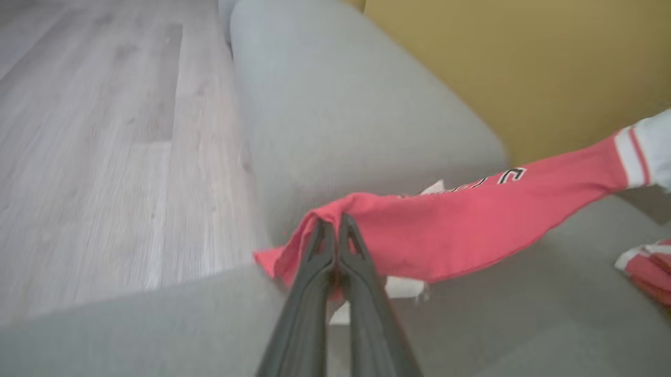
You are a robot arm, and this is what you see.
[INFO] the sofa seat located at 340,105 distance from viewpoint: 55.8 centimetres
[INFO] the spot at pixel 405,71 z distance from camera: 73.5 centimetres
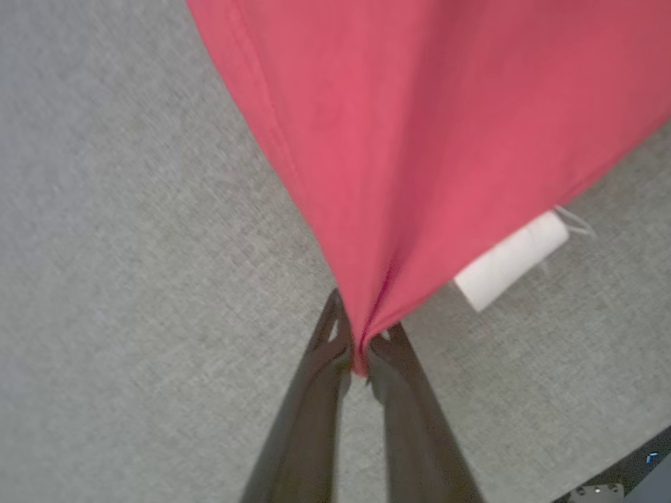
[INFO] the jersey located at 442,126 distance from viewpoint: 9.8 centimetres
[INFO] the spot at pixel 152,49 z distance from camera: 12.3 centimetres
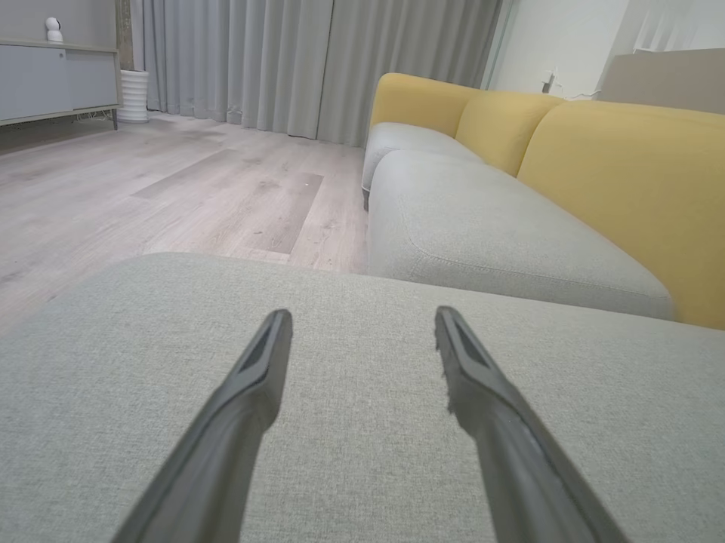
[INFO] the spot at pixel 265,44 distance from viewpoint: 342.4 centimetres
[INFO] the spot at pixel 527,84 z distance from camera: 250.5 centimetres
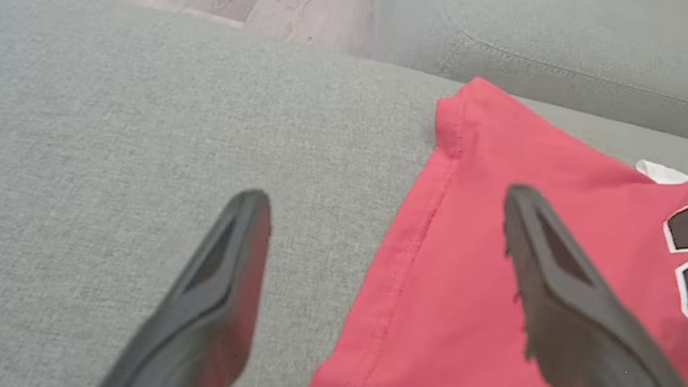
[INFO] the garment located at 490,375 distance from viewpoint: 22.9 centimetres
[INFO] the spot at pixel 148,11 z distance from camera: 45.6 centimetres
